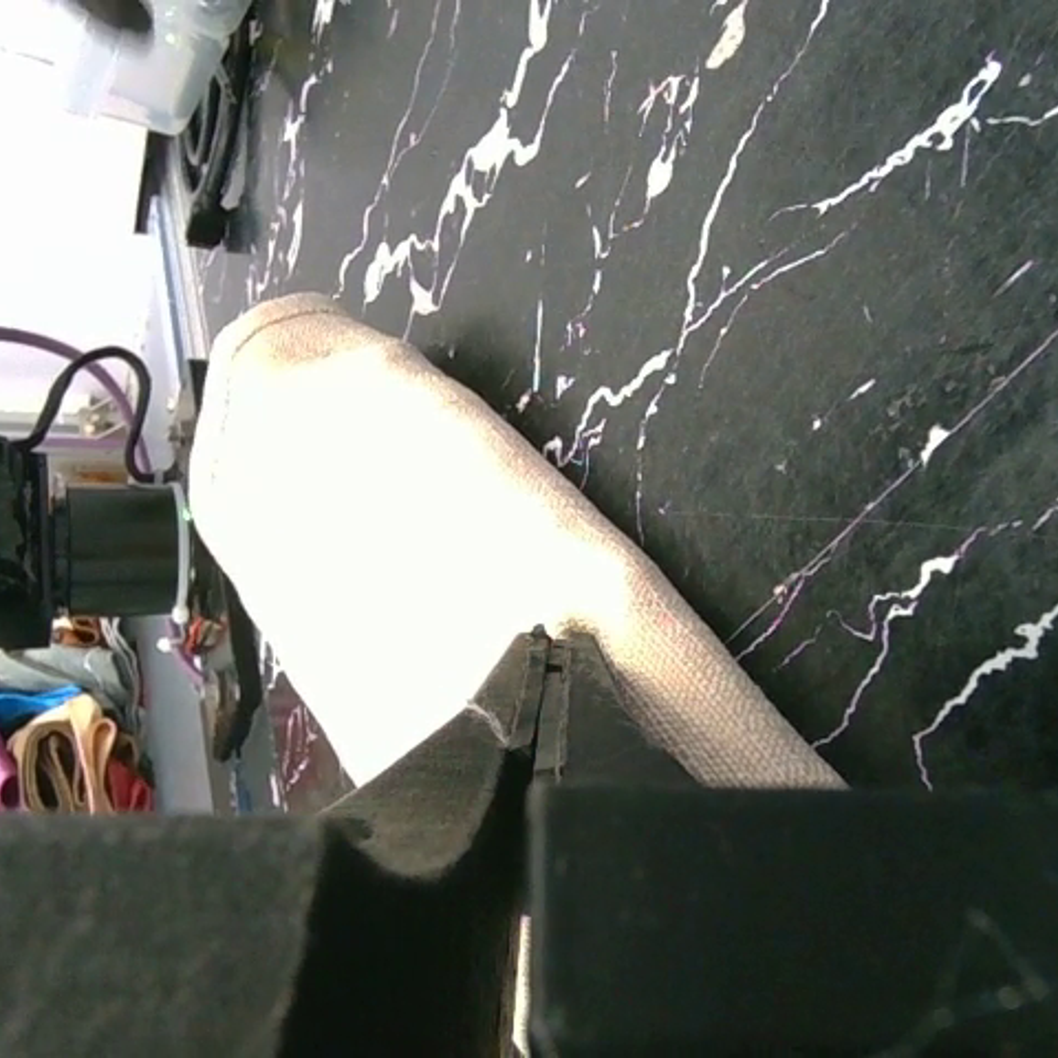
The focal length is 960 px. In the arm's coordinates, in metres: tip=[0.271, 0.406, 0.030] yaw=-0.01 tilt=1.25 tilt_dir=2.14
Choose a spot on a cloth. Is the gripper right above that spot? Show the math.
Cloth: at (437, 549)
Spot straight below the gripper: (630, 647)
Gap right in the picture ≈ -0.027 m
Gap up in the picture ≈ 0.017 m
Picture right, in the arm's axes = (cos(yaw), sin(yaw)) = (cos(-0.01), sin(-0.01)) = (1.000, -0.010)
Picture up, in the arm's axes = (-sin(yaw), cos(yaw)) = (0.010, 1.000)
Move = gap right · picture right + gap up · picture up = -0.027 · (1.000, -0.010) + 0.017 · (0.010, 1.000) = (-0.027, 0.017) m
Goal = tip + move = (0.271, 0.406) + (-0.027, 0.017) = (0.244, 0.423) m
Distance to move = √((-0.027)² + 0.017²) = 0.032 m
Lined up (within 0.02 m)? 0.032 ≥ 0.02, so no
